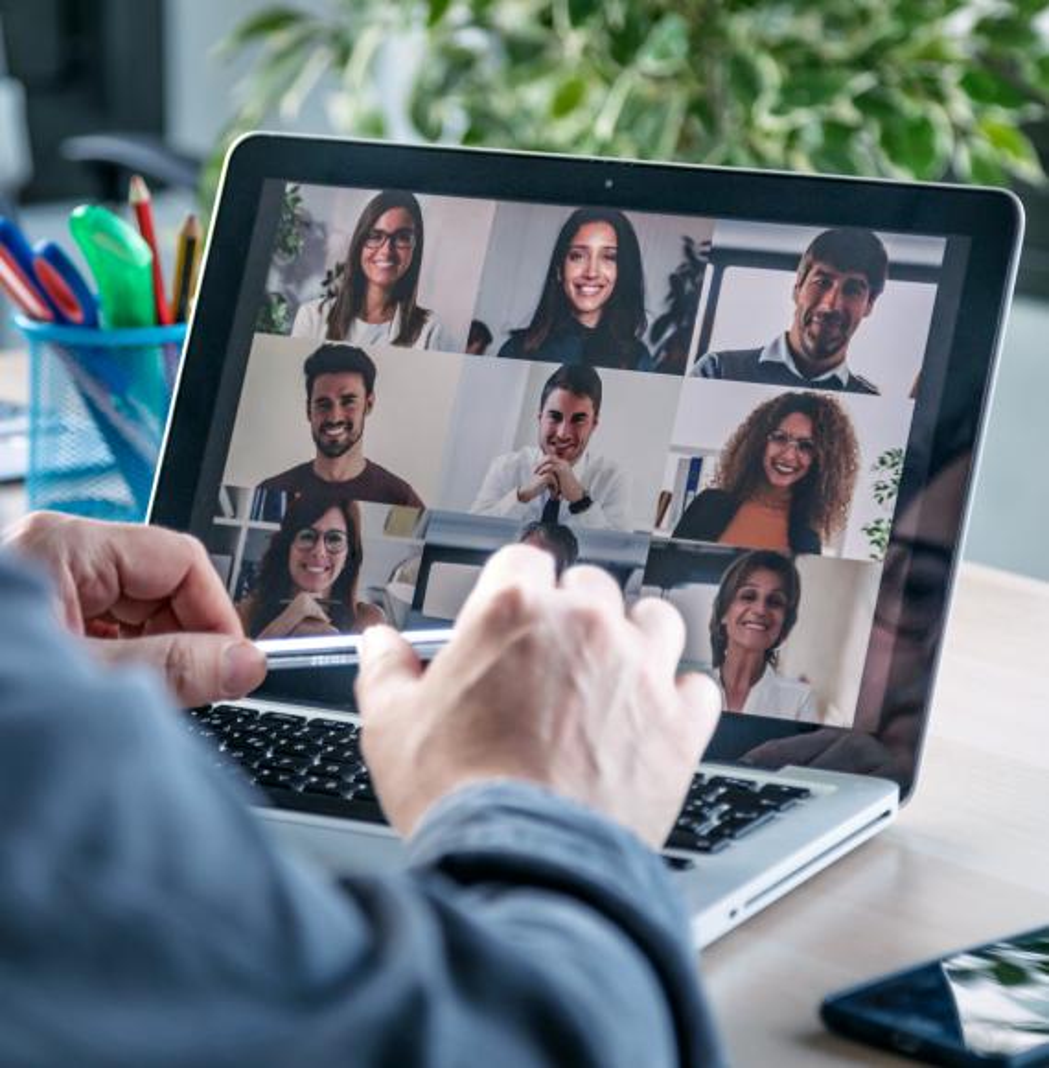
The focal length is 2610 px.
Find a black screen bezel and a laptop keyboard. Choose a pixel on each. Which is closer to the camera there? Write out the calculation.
Black screen bezel: at (621, 192), depth ≈ 109.4 cm
Laptop keyboard: at (350, 794), depth ≈ 98.8 cm
Compare the depths: 98.8 < 109.4
Closer to the camera: laptop keyboard
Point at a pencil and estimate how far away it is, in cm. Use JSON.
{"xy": [149, 238], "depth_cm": 125.3}
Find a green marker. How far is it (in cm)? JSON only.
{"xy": [124, 301], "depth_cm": 124.0}
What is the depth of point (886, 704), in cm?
102.0
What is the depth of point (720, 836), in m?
0.958
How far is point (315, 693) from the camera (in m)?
1.071
